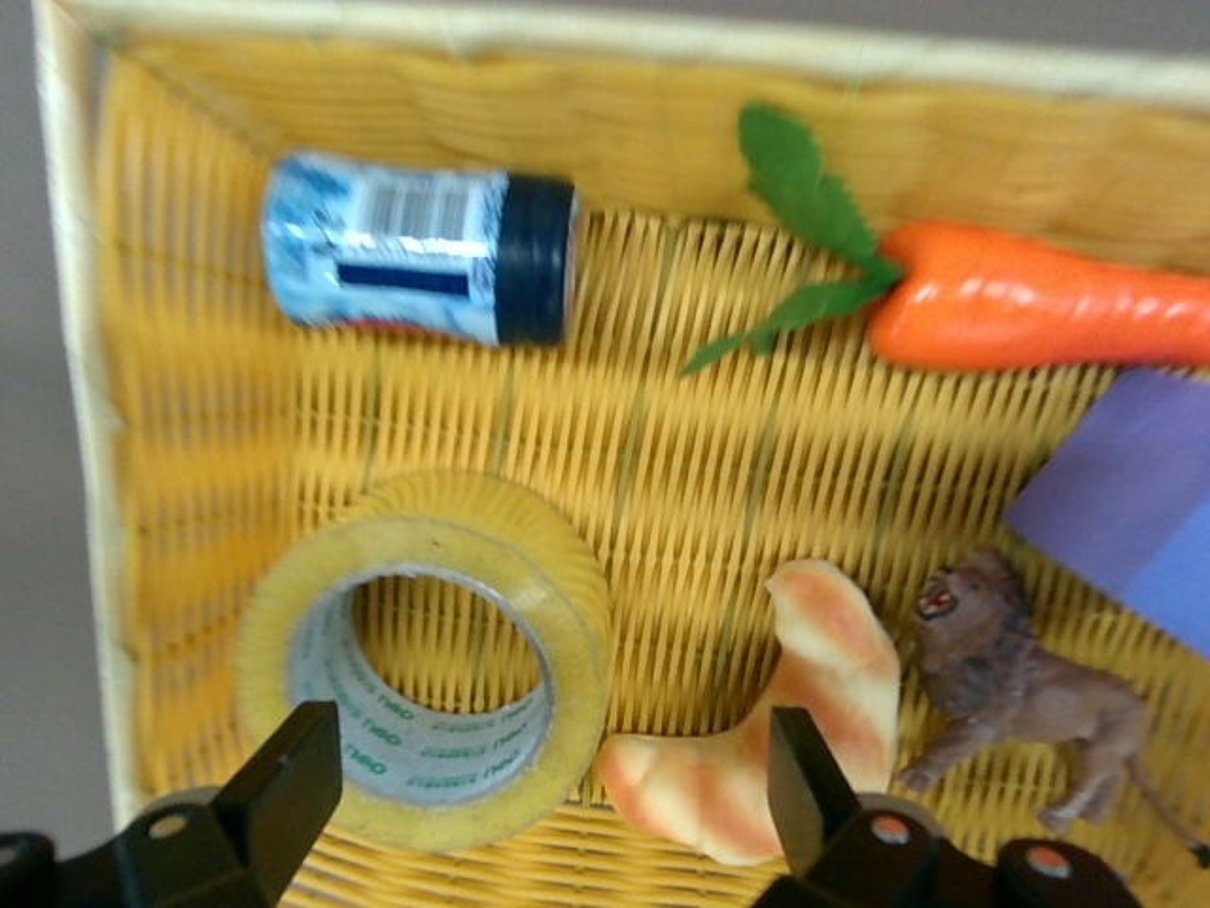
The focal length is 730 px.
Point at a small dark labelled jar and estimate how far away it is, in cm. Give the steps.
Location: (416, 252)
Edges: (261, 236), (574, 265)
Apparent size = √((574 - 261)² + (265 - 236)²) = 314 px
Actual size ≈ 8.0 cm
Depth = focal length · actual size / apparent size = 730 · 8.0 / 314 = 18.6 cm
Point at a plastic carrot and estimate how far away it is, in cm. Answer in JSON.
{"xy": [1042, 297], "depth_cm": 20.0}
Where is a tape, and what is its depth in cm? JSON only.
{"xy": [432, 653], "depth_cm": 27.2}
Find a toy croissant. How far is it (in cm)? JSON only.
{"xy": [846, 678], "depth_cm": 23.1}
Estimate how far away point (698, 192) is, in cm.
21.3
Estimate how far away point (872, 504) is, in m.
0.248
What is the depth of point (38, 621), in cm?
27.8
